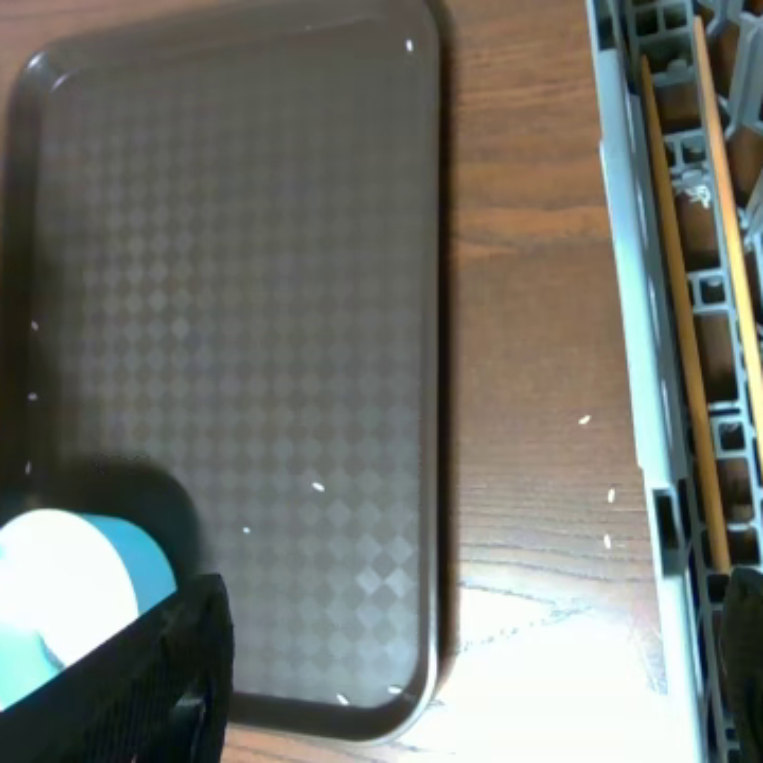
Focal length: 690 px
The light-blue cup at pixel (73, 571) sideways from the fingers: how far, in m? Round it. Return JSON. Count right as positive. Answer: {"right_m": -0.25}
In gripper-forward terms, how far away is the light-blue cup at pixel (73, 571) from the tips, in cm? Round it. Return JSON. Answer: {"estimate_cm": 25}
